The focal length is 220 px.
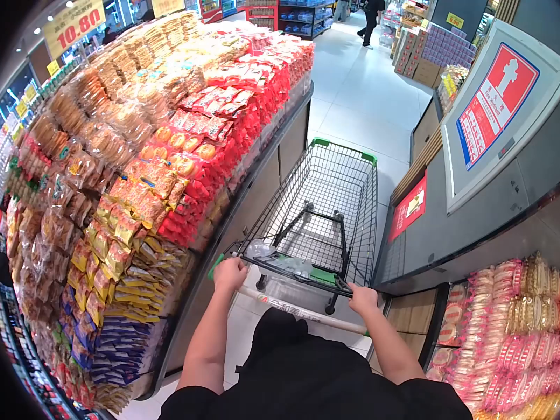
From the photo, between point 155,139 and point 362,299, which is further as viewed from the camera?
point 155,139

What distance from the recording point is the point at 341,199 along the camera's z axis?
1209 mm

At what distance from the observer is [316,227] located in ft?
3.965

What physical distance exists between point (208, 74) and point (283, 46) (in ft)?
1.862

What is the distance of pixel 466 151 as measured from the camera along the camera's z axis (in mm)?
616

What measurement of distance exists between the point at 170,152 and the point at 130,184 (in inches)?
6.68

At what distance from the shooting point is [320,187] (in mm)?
1238

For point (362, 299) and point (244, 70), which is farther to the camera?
point (244, 70)

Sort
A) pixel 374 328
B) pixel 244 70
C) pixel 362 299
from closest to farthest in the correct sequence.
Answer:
pixel 374 328 < pixel 362 299 < pixel 244 70

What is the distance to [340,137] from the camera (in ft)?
7.005

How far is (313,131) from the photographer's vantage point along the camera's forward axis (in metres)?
2.193

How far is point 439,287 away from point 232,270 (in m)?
0.940

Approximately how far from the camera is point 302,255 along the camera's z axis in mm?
1157

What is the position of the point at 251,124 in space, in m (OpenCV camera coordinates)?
(-0.121, -0.341, 0.813)

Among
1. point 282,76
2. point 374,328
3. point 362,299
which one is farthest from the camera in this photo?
point 282,76

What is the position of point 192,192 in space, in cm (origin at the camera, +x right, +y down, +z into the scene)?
(-26.7, -5.2, 61.4)

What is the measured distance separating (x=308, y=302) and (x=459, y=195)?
3.820 feet

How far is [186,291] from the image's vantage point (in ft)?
2.622

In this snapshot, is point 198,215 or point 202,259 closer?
point 198,215

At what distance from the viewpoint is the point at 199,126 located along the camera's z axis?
2.135 feet

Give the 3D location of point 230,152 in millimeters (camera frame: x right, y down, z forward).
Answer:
(-171, -194, 698)

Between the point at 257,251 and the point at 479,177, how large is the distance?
0.859 m

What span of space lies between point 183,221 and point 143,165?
0.747 feet
